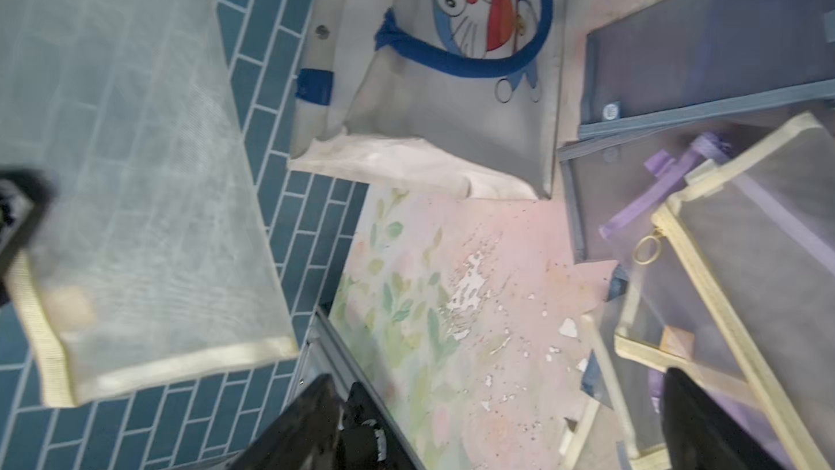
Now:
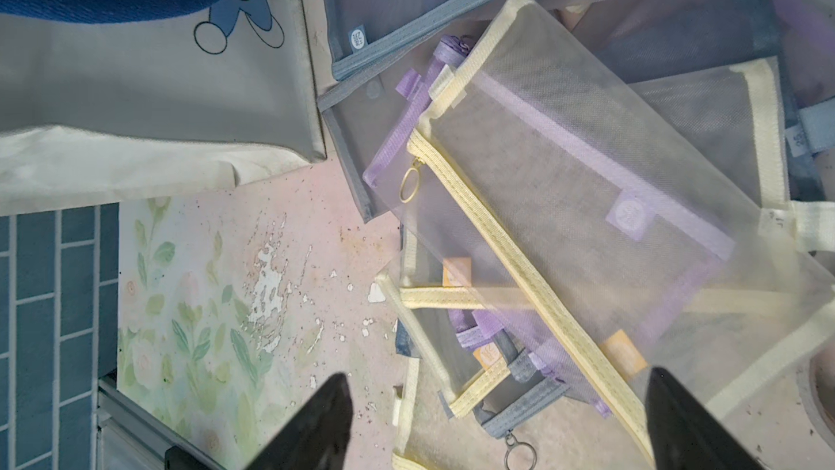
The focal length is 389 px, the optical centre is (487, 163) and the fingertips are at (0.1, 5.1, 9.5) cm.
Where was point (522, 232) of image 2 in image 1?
[762, 331]
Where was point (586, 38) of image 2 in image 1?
out of view
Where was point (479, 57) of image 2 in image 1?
[747, 161]
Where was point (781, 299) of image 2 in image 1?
out of view
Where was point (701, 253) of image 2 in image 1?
out of view
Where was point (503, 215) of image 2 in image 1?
[742, 309]
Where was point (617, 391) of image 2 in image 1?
out of view
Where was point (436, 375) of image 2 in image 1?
[621, 426]
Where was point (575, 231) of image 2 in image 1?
[827, 351]
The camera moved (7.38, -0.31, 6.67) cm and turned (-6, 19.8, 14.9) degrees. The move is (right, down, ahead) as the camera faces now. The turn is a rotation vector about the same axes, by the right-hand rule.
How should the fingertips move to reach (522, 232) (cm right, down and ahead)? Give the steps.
Match in image 1: (762, 331)
Lens distortion: small
Without the rotation = (762, 331) rotated by (6, -19.8, -14.9) degrees = (612, 216)
Shift in x = 612 - 522 = 90 px
Pixels from centre = 612 - 487 = 125 px
Depth = (focal length * move right - pixels from centre * move ahead) / shift = (389 * 7.38 - 125 * 6.67) / 90 = (2870.82 - 833.75) / 90 = 2037.07 / 90 = 22.6 cm
Right of the camera: about 2.1 cm
Down from the camera: about 3.7 cm
From the fingertips = (right, down, depth) - fingertips = (2.1, 3.7, 22.6) - (0.1, 5.1, 9.5) = (2.0, -1.4, 13.1) cm
Would closing now pinch that exact spot? no
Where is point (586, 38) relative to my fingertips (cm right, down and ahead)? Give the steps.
Match in image 1: out of view, so can't triangulate
Estimated depth: about 24.9 cm
Right of the camera: about 6.3 cm
Down from the camera: about -7.4 cm
From the fingertips = (right, down, depth) - fingertips = (6.3, -7.4, 24.9) - (0.1, 5.1, 9.5) = (6.2, -12.5, 15.4) cm
Would closing now pinch that exact spot? no
